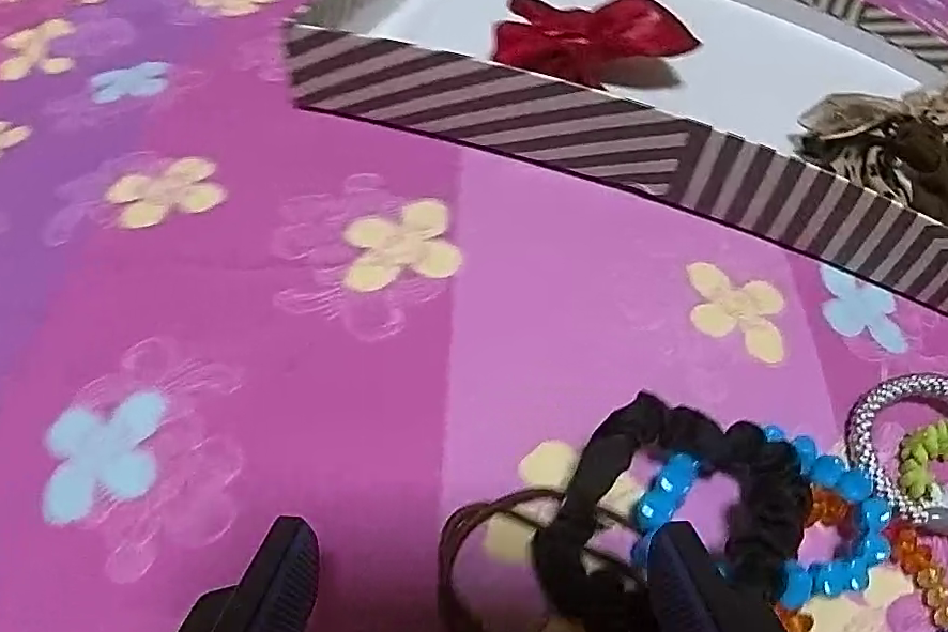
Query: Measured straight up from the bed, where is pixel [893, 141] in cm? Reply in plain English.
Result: Pixel [893, 141] is 2.4 centimeters above the bed.
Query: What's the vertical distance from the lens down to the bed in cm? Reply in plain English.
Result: The camera is 14.6 centimeters above the bed.
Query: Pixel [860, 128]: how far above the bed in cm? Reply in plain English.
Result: Pixel [860, 128] is 2.9 centimeters above the bed.
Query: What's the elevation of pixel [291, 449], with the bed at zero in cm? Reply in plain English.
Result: Pixel [291, 449] is 0.0 centimeters above the bed.
